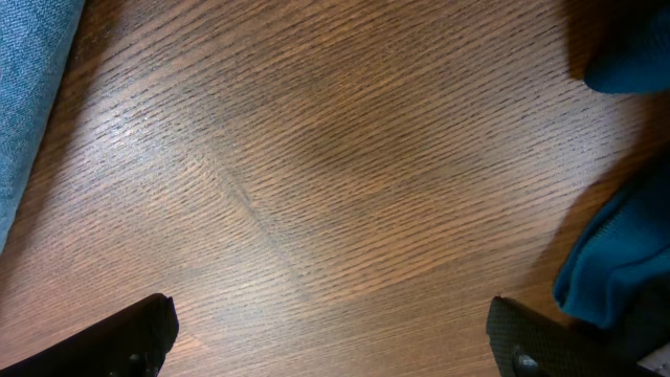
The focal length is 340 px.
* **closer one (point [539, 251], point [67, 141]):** Point [67, 141]
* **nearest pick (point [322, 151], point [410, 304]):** Point [322, 151]
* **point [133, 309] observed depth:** 7.8 cm
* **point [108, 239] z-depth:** 15.7 cm
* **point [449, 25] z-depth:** 11.1 cm
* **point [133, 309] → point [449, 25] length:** 12.2 cm
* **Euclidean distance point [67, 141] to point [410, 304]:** 17.0 cm
